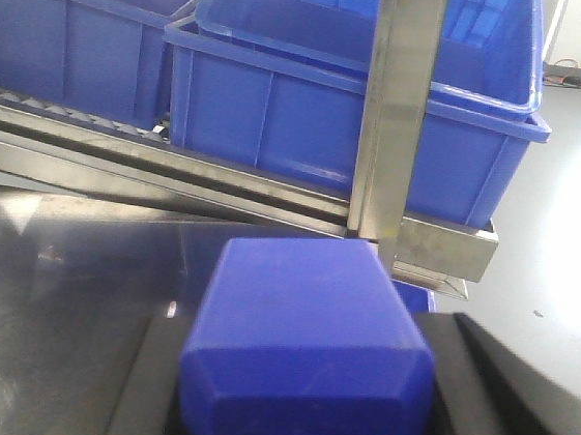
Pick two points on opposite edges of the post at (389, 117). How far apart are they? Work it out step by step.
Real size ≈ 6.2 cm
Edge pixels: (363, 113), (422, 124)
Size in pixels = sqrt((422 - 363)^2 + (124 - 113)^2) = 60 px
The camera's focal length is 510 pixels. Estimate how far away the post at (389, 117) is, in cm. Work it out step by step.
Depth = focal length * real size / size in pixels = 510 * 6.2 / 60 = 52.7 cm
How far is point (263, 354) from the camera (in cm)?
7.7
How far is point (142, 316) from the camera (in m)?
0.46
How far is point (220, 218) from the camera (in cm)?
63.7
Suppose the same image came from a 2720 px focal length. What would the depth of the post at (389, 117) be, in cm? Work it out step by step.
Depth = focal length * real size / size in pixels = 2720 * 6.2 / 60 = 281.1 cm
